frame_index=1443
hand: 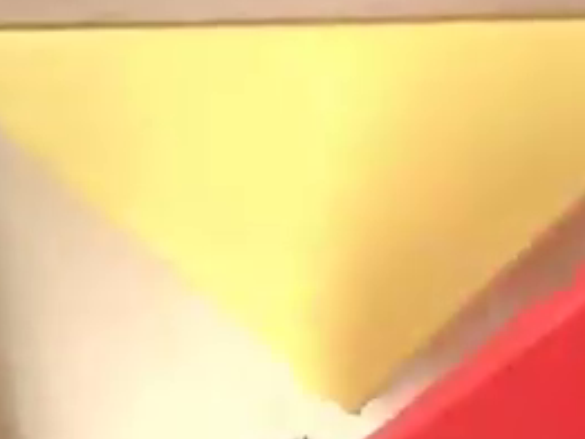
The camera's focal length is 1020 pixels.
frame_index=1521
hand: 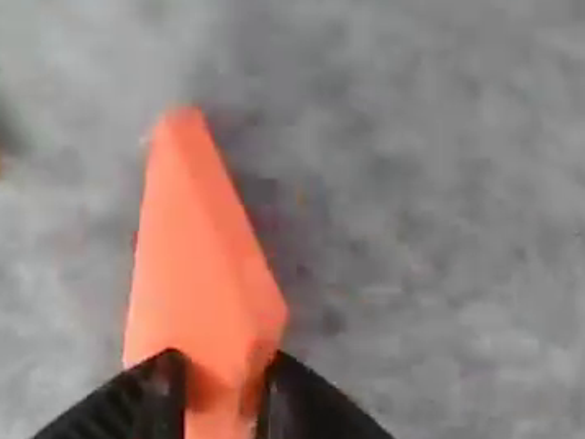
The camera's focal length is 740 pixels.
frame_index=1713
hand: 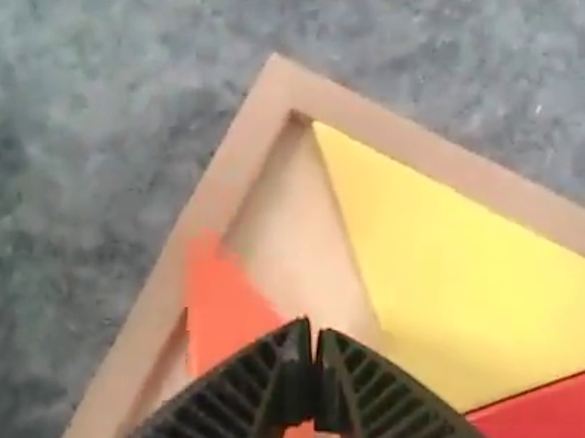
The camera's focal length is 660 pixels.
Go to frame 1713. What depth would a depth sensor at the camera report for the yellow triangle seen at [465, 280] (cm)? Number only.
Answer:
13.7
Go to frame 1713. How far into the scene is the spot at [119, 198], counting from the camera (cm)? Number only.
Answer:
15.1
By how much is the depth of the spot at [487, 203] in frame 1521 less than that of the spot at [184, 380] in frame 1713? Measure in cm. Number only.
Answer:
2.5
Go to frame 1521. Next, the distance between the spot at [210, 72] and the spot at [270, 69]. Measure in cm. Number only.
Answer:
0.9
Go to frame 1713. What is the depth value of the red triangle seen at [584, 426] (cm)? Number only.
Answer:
12.9
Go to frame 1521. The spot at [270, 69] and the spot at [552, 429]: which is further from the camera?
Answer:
spot at [552, 429]
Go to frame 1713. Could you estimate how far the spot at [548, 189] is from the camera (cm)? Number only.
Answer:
14.9
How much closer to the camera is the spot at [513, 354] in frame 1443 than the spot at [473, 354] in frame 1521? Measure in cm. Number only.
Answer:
2.8
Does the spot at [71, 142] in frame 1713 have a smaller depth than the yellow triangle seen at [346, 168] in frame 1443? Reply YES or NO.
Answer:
NO.
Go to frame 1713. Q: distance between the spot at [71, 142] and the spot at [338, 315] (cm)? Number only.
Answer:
7.1
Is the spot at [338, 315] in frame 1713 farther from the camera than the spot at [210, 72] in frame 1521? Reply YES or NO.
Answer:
YES.
